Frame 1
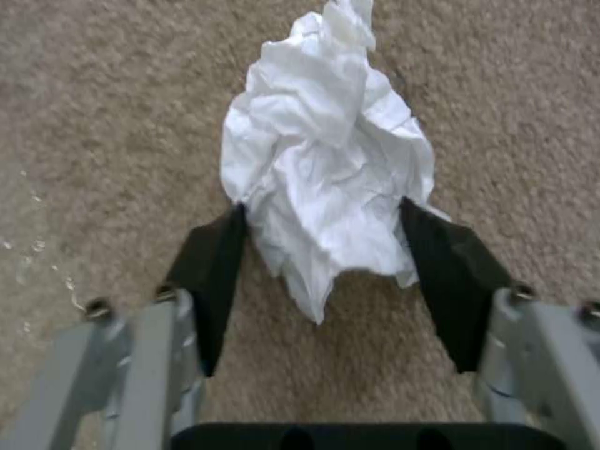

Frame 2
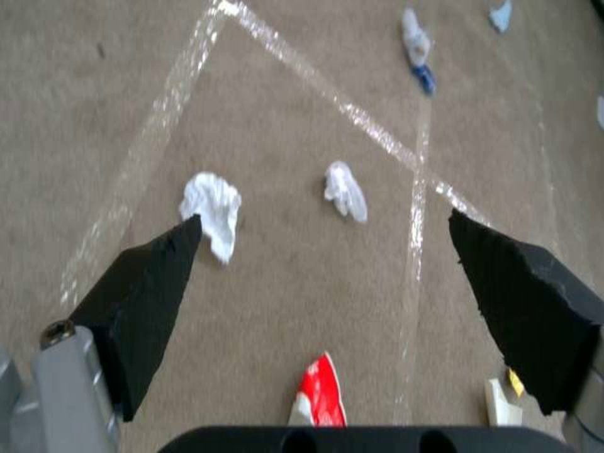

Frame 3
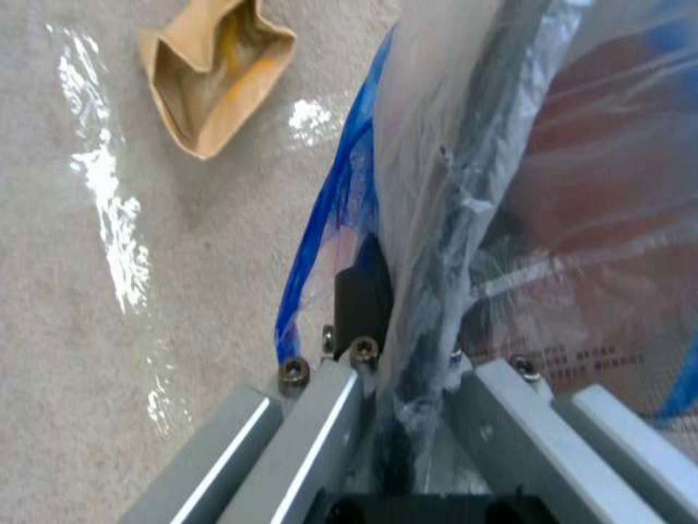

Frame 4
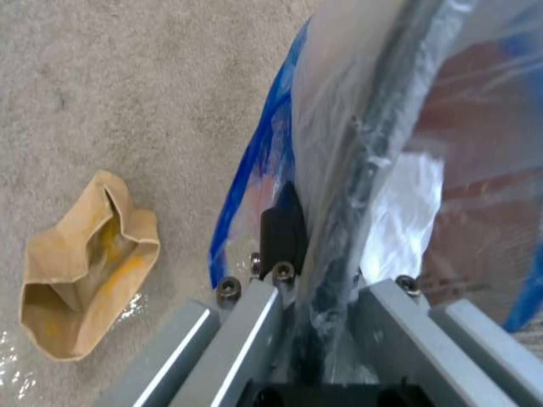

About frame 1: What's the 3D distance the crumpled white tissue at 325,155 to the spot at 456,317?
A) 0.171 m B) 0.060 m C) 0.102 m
B)
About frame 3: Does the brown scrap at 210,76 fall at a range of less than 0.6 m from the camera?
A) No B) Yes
B)
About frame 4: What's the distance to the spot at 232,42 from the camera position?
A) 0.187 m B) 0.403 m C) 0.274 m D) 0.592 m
B)
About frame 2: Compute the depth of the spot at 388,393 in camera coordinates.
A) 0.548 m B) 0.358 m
A)
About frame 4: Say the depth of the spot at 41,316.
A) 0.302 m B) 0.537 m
A)
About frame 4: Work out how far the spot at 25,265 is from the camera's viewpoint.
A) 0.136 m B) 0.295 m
B)
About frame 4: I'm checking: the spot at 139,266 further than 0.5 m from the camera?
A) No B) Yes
A)
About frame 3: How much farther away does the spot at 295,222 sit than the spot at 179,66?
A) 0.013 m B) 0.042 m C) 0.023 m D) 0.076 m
D)
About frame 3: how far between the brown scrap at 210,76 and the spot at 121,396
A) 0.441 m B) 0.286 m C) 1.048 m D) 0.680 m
B)
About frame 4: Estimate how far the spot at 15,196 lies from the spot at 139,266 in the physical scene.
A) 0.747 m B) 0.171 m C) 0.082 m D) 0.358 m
B)
